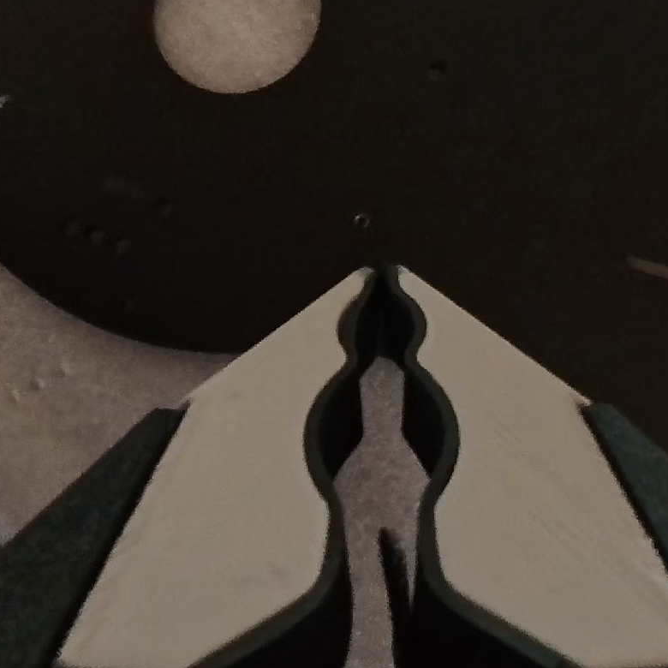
Find the distance between the surface at x=514, y=535 and the camera.
A) 5.1 centimeters
B) 3.4 centimeters
C) 7.5 centimeters
Answer:
C
Which object, the surface at x=277, y=365 or the surface at x=614, y=54, has more distance to the camera?
A) the surface at x=614, y=54
B) the surface at x=277, y=365
Answer:
A
Is the surface at x=50, y=325 less than 11 centimeters away from where the picture was taken?
A) Yes
B) No
Answer:
B
How far is the surface at x=277, y=365 from the surface at x=514, y=535?
A) 9.4 centimeters
B) 4.5 centimeters
C) 6.5 centimeters
Answer:
B
